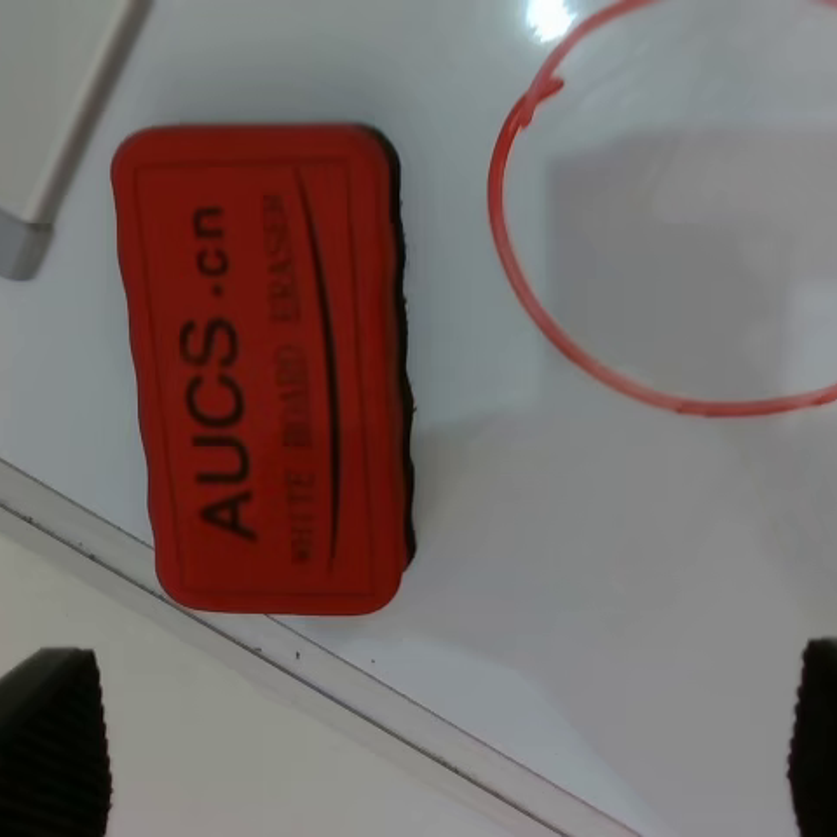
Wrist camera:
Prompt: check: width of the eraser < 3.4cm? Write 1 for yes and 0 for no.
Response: 0

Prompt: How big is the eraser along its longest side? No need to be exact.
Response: About 10cm

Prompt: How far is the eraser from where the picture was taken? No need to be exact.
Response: About 21cm

